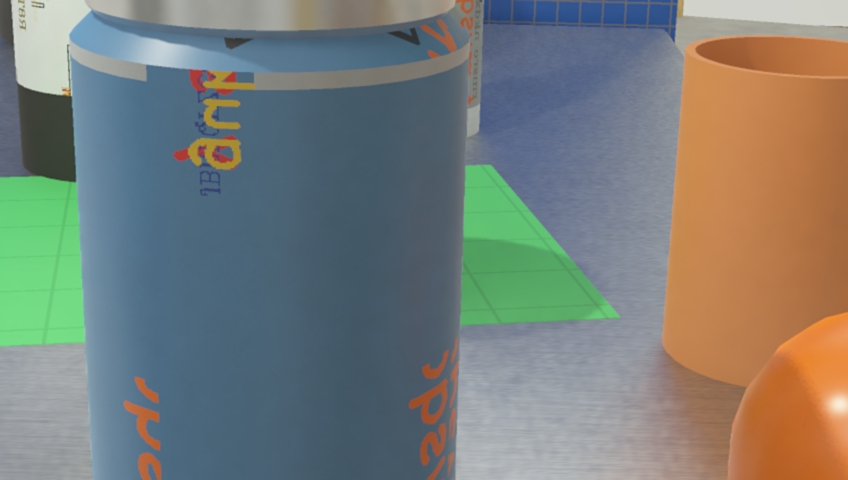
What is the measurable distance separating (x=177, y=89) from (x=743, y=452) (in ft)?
0.479

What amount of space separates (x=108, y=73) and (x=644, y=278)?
31.9 cm

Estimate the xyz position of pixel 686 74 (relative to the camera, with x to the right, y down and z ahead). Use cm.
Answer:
(8.3, -5.2, 45.9)

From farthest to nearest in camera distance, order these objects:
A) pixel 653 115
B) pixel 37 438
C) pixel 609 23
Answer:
pixel 609 23 > pixel 653 115 > pixel 37 438

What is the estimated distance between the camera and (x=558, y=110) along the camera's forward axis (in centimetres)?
82.0

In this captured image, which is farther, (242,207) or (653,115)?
(653,115)

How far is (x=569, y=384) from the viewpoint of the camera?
0.457 metres

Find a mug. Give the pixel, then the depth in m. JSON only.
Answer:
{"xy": [757, 200], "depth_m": 0.441}

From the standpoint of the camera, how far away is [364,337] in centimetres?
28.3

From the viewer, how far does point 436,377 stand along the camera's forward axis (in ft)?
0.988

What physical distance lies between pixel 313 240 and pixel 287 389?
0.099 ft

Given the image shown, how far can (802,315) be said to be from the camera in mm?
448

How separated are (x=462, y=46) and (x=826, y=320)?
108 mm

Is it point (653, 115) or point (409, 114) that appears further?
point (653, 115)

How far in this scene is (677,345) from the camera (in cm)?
47.6

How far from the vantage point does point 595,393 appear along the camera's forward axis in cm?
45.1

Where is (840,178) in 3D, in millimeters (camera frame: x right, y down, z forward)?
(124, -18, 435)

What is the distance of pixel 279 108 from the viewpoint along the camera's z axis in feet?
0.863
